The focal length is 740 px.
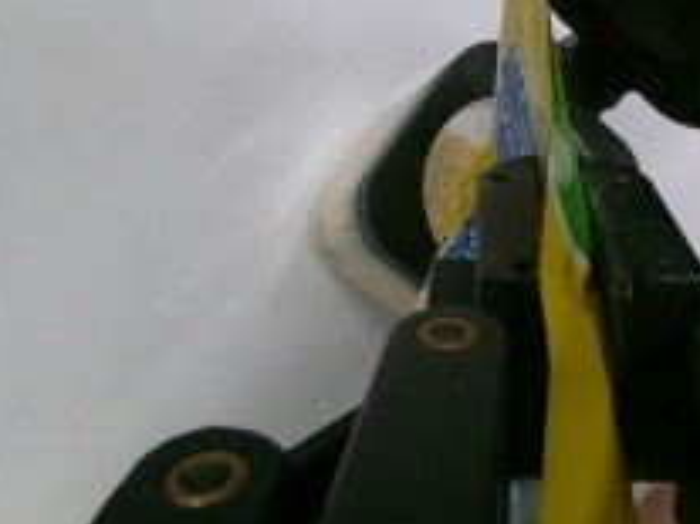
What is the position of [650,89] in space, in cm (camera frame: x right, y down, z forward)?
(9.0, -5.1, 20.6)

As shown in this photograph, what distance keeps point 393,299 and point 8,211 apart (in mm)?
126

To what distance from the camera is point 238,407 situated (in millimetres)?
269

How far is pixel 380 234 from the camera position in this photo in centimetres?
19.9

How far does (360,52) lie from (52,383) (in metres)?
0.15

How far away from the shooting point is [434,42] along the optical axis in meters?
0.29

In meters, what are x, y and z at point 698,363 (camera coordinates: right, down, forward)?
(0.035, 0.010, 0.070)

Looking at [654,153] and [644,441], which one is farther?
[654,153]

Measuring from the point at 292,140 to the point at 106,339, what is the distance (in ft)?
0.30

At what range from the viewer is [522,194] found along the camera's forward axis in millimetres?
108

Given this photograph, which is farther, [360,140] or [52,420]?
[360,140]

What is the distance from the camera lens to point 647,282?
0.251 ft

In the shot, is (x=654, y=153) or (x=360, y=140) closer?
(x=360, y=140)

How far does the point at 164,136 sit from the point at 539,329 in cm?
20.5

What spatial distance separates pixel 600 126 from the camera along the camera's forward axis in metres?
0.22

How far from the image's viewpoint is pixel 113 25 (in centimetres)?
26.1

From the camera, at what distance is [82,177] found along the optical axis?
10.17 inches
